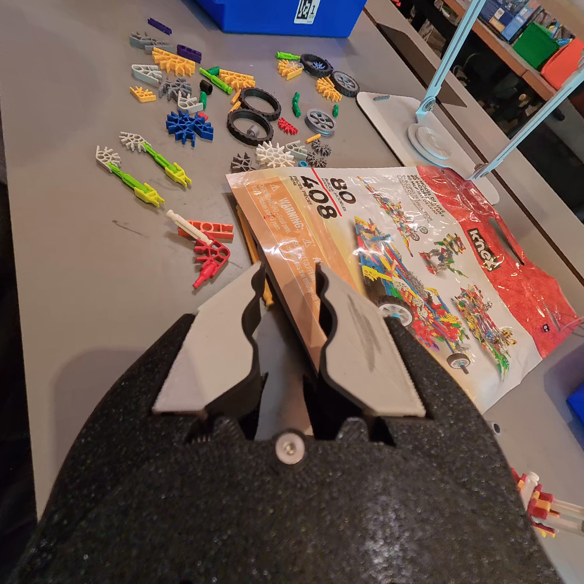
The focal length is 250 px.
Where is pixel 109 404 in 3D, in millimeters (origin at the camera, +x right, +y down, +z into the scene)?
(-47, 29, 63)

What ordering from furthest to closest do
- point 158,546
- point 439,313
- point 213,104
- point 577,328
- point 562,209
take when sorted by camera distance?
1. point 562,209
2. point 577,328
3. point 213,104
4. point 439,313
5. point 158,546

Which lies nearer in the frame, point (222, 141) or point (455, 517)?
point (455, 517)

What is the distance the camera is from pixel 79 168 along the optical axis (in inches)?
6.59

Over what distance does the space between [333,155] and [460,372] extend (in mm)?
248

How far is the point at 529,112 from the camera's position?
1.448 meters

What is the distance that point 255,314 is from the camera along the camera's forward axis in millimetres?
106

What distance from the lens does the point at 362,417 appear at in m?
0.064

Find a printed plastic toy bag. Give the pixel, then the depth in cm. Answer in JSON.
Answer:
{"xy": [395, 252], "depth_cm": 23.1}

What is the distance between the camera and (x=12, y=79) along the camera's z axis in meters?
0.177

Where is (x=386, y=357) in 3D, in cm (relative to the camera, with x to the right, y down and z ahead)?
(3.0, 2.1, 7.7)

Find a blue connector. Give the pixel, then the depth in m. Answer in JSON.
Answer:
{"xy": [189, 124], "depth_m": 0.210}

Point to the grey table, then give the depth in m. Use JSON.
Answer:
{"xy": [95, 284], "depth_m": 0.142}

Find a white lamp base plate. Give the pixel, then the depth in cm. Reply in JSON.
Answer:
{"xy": [392, 126], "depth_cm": 34.5}

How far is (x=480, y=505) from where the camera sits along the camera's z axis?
46 millimetres

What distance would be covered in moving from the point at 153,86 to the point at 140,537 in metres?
0.310

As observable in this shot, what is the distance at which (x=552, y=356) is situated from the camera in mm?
257

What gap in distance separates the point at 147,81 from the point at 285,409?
0.299 m

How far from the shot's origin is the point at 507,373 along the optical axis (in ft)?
0.698

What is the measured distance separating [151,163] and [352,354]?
20.7 centimetres

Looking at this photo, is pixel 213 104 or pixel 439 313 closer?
pixel 439 313
